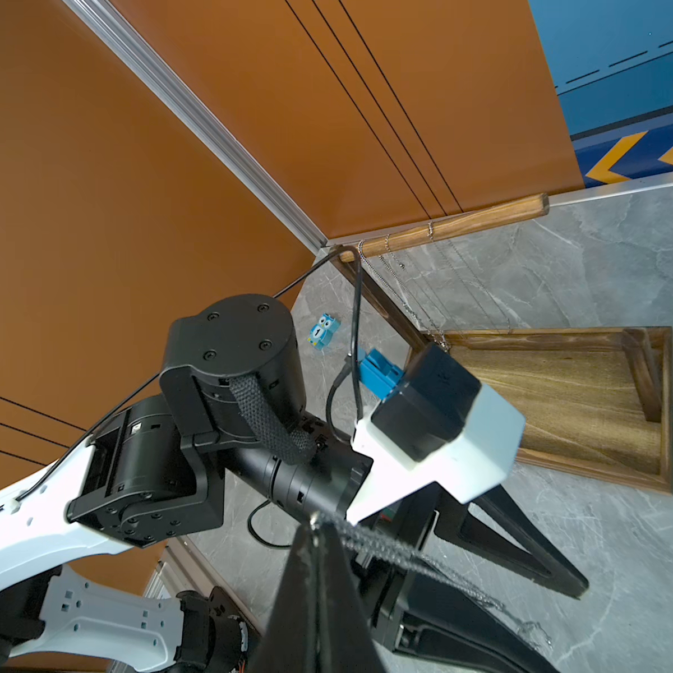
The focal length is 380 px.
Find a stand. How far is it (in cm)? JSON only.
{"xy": [664, 407], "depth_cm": 35.4}
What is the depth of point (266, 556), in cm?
62.7
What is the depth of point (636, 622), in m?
0.33
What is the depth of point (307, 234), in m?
1.01
